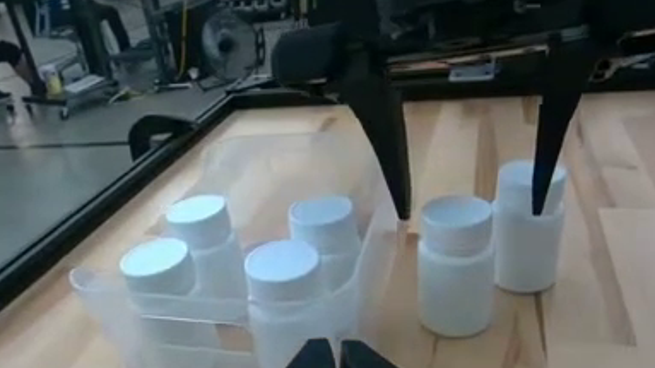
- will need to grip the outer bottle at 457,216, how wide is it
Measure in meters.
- 0.037 meters
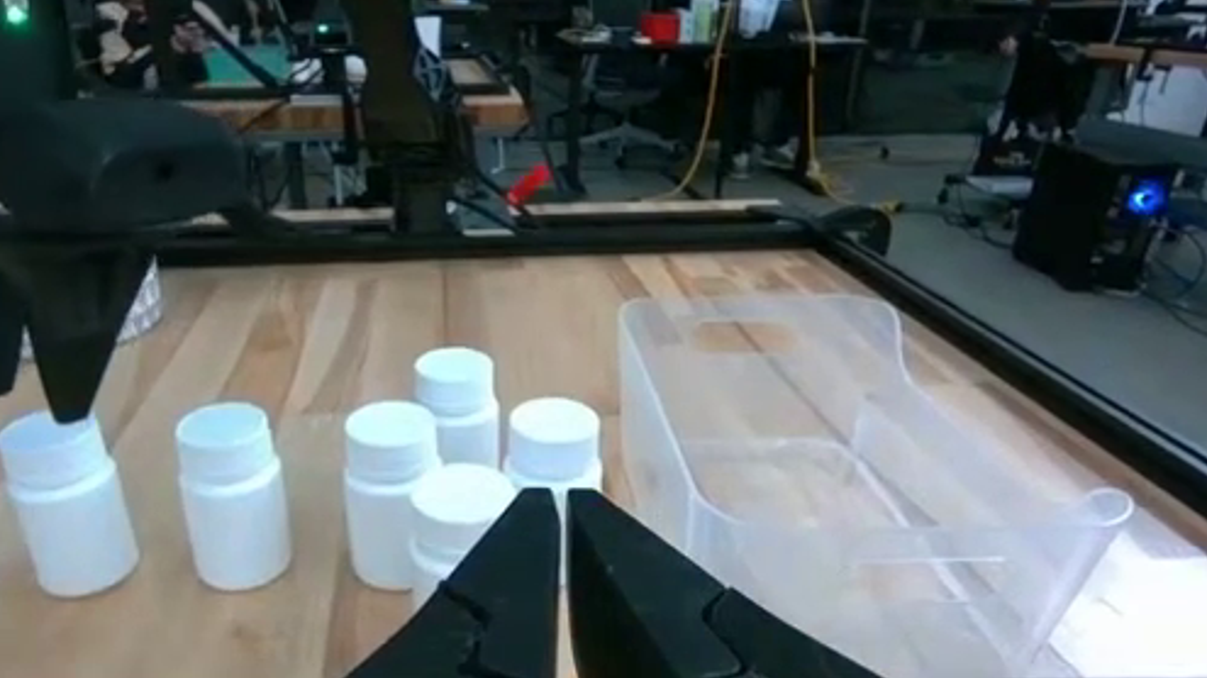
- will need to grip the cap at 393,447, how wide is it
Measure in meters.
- 0.034 meters
